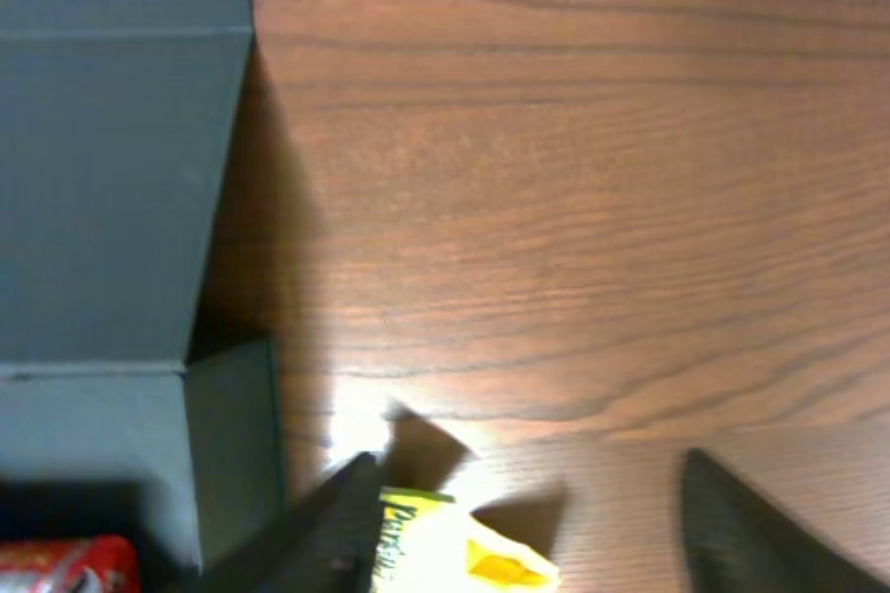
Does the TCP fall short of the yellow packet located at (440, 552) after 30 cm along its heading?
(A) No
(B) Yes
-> (A) No
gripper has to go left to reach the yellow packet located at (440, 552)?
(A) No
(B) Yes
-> (B) Yes
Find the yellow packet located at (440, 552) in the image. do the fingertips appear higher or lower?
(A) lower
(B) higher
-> (B) higher
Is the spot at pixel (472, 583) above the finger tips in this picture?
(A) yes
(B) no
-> (B) no
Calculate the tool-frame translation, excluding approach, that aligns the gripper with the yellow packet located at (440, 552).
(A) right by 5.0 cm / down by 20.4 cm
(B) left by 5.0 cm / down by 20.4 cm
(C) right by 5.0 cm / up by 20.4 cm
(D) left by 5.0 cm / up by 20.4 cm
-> (B) left by 5.0 cm / down by 20.4 cm
